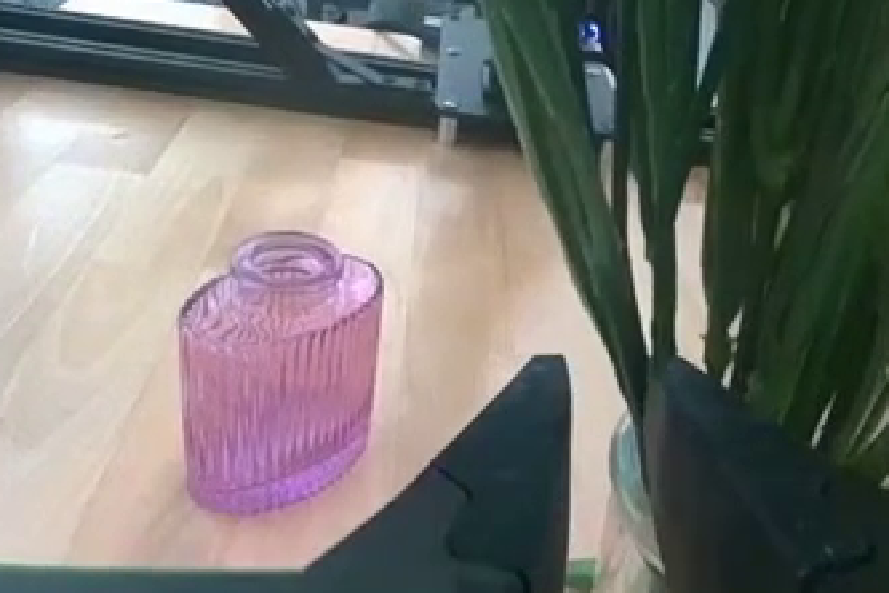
Query: How far is it, along the gripper's heading, from the fingertips to the vase at (x=284, y=319)?
Options: 7.0 cm | 13.4 cm
Result: 13.4 cm
Query: Are you pointing at the vase at (x=284, y=319) closely enough that the miss is under 5 cm?
Options: Yes | No
Result: No
